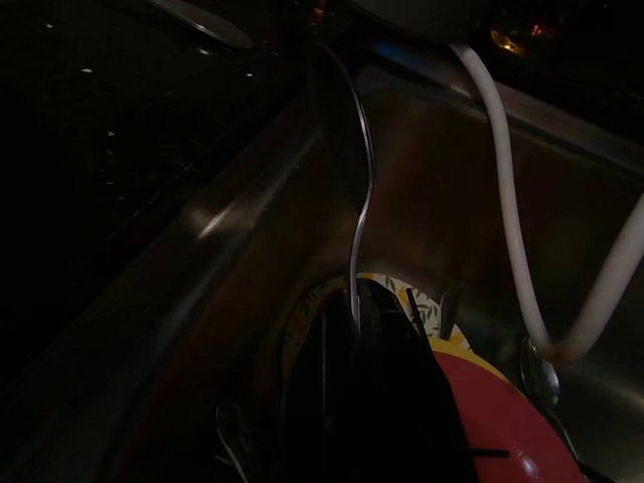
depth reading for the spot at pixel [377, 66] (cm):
25
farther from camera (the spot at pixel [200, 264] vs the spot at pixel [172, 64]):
spot at pixel [172, 64]
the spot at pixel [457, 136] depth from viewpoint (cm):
26
